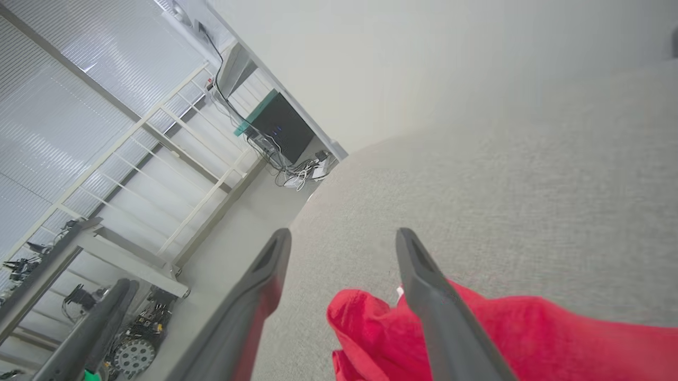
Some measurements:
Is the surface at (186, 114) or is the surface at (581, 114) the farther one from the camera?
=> The surface at (186, 114).
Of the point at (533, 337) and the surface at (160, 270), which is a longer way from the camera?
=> The surface at (160, 270).
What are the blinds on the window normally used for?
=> They are used to block or control the light coming in through a window.
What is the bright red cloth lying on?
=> It is lying on a light grey, textured surface.
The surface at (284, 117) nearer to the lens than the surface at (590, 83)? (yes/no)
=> No.
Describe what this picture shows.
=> Two dark gripper fingers point toward a bright red piece of crumpled fabric lying on a light grey, textured surface. The view is tilted, and to the left there is a white railing, a pale floor and a window with blinds. A dark box with tangled cables and some mechanical equipment can also be seen in the background.
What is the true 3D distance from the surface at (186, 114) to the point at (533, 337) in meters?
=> 2.97 m.
